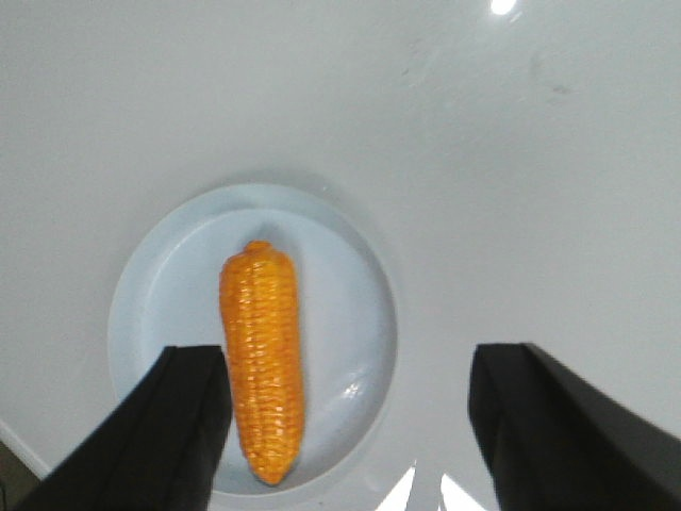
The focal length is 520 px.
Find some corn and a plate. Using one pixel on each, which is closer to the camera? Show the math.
Corn: pixel (259, 295), depth ≈ 28.9 cm
Plate: pixel (164, 306), depth ≈ 34.4 cm
Depths: 28.9 < 34.4
Closer to the camera: corn
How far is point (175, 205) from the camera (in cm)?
34.8
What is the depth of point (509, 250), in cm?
31.0
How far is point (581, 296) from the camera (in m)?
0.302
